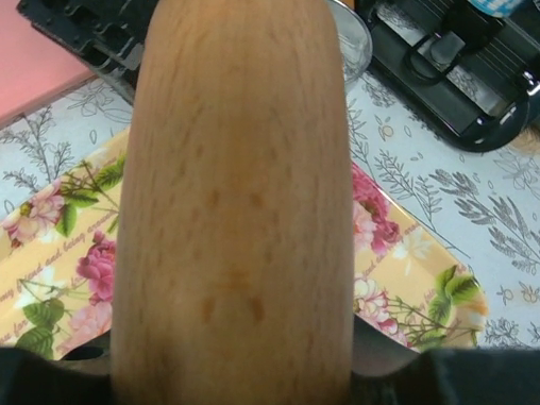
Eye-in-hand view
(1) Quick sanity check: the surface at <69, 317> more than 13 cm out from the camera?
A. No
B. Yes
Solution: B. Yes
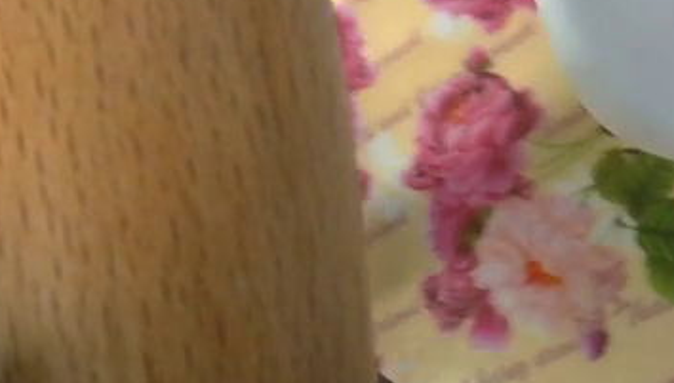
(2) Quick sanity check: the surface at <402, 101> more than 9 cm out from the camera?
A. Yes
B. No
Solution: A. Yes
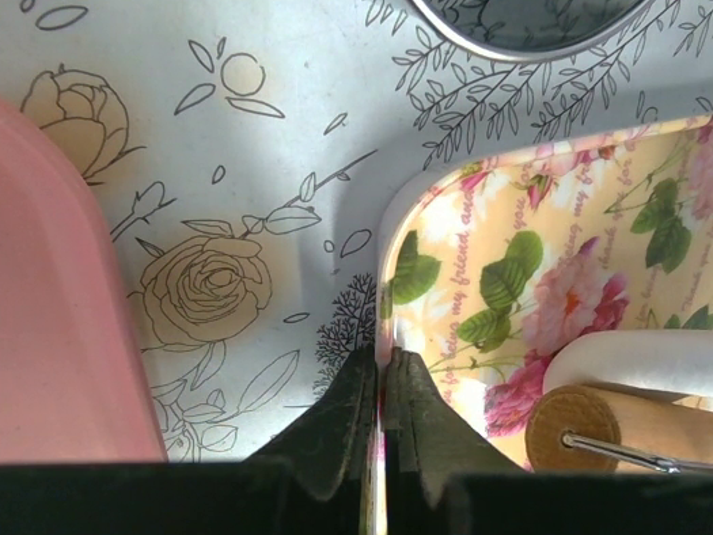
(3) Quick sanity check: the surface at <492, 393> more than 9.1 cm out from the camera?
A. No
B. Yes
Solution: B. Yes
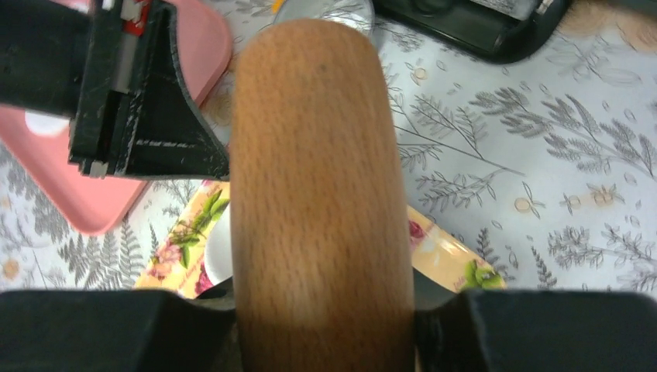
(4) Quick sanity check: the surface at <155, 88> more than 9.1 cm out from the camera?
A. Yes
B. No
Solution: A. Yes
